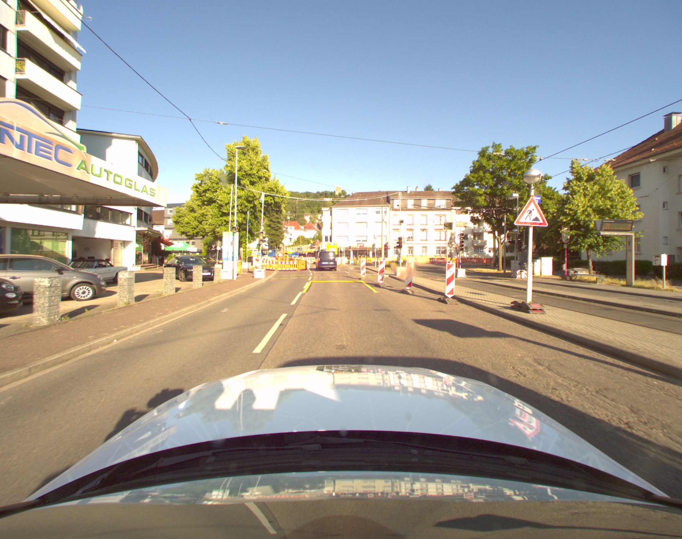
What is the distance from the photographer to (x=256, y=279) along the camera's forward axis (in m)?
18.3

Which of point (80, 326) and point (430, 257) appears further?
point (430, 257)

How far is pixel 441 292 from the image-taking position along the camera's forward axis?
11493 mm

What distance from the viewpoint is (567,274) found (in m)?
18.7

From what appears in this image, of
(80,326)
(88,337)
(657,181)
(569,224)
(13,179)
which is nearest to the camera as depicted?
(88,337)

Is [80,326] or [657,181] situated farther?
[657,181]

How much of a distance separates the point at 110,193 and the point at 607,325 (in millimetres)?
15922

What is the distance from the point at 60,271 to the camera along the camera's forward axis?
8840 millimetres

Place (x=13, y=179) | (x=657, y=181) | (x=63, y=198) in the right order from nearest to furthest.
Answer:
(x=13, y=179) < (x=63, y=198) < (x=657, y=181)

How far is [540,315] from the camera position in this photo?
6.84 meters

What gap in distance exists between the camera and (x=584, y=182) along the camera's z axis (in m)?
17.7

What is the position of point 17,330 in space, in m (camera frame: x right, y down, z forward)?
(-6.41, 1.20, 5.62)

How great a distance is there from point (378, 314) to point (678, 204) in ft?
103

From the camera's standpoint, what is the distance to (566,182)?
59.9 feet

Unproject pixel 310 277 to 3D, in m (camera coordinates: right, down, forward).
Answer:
(-2.14, 0.53, 20.06)

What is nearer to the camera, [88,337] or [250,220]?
[88,337]

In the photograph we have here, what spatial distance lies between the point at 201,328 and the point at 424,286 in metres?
10.1

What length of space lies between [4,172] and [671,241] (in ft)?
133

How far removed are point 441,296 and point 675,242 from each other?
88.3ft

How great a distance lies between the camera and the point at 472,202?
2755cm

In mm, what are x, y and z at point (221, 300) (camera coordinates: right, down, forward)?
(-4378, 1100, 10489)

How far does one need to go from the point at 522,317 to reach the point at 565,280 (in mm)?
15458

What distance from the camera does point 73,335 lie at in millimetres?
5371
